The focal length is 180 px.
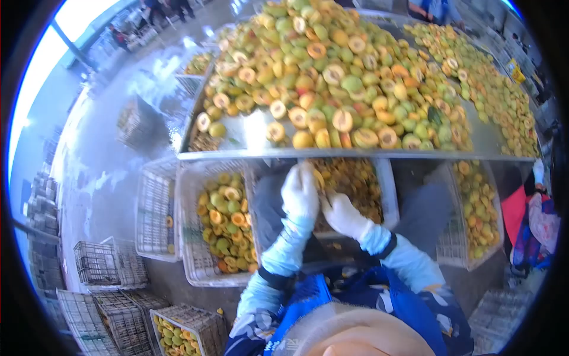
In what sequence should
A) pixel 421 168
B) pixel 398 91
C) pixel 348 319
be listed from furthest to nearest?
pixel 421 168 → pixel 398 91 → pixel 348 319

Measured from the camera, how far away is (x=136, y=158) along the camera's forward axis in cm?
117.1

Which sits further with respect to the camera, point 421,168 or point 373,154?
point 421,168

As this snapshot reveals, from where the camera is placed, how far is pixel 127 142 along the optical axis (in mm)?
1154

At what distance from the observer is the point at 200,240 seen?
744 millimetres

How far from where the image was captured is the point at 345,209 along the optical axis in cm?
34.3

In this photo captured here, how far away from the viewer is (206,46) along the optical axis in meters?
1.188

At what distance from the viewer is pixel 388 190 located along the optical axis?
59.1 cm

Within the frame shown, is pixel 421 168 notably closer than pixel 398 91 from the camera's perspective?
No

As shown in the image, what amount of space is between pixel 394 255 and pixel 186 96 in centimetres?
170.6

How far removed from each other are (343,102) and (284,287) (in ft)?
1.748

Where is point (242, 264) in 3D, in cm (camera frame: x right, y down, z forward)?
(-21.3, 44.0, 76.4)

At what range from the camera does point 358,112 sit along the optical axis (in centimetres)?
50.0

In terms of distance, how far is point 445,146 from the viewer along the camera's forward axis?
0.403m

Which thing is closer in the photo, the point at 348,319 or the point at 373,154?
the point at 348,319

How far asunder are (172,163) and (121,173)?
0.915 meters

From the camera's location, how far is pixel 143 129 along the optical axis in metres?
1.192

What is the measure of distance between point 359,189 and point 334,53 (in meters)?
0.511

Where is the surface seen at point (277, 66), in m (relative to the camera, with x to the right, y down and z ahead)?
(-0.034, -0.348, 0.539)

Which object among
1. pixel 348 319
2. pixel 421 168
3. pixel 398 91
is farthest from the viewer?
pixel 421 168

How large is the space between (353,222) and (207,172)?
698mm

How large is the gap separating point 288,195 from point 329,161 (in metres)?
0.516

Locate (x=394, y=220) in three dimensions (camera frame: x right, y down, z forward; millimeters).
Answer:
(372, 171, 540)
